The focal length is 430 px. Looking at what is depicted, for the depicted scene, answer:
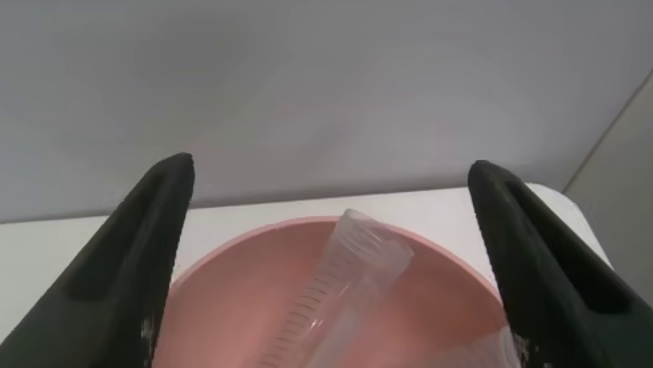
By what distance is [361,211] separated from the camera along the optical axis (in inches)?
10.93

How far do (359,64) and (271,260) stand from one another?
0.100 m

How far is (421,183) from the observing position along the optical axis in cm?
28.6

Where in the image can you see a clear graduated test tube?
(337, 296)

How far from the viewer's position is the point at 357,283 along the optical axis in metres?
0.201

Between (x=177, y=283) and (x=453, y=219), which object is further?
(x=453, y=219)

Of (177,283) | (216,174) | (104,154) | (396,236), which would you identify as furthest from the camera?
(216,174)

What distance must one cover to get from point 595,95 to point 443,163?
0.086m

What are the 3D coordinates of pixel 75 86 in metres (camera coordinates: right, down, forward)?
(-0.118, -0.046, 0.194)

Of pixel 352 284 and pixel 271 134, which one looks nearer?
pixel 352 284

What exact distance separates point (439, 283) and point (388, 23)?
11.3 centimetres

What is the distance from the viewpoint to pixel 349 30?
19.1 centimetres

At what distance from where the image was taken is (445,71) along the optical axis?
21.6 cm

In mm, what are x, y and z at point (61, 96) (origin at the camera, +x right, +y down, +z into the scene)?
(-127, -42, 198)

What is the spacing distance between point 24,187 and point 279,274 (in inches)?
6.77

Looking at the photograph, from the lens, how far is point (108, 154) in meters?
0.232

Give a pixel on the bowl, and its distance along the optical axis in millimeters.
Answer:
(220, 332), 183 millimeters

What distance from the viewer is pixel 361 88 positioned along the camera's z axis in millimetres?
218

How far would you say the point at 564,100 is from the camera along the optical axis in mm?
242
